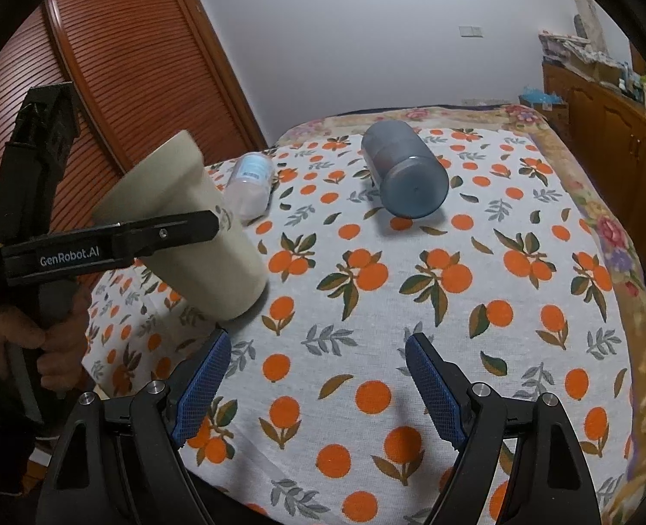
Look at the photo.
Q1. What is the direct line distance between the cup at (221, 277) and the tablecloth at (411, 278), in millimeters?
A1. around 136 millimeters

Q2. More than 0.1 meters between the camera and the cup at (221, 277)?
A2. yes

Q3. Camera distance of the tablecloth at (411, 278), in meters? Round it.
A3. around 0.19 meters

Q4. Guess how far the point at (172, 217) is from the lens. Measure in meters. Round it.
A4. around 0.12 meters

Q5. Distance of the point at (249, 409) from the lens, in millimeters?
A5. around 153 millimeters

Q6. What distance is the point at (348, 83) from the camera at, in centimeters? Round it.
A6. around 177 centimeters

